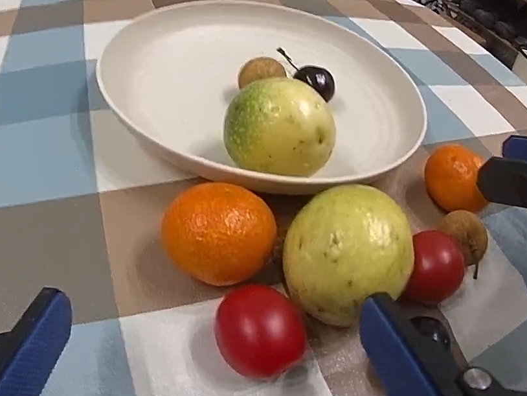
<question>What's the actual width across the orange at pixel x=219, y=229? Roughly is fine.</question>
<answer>approximately 4 cm</answer>
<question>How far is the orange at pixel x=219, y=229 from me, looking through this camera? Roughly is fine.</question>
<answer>approximately 13 cm</answer>
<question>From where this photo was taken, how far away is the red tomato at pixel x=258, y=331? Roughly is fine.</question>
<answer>approximately 11 cm</answer>
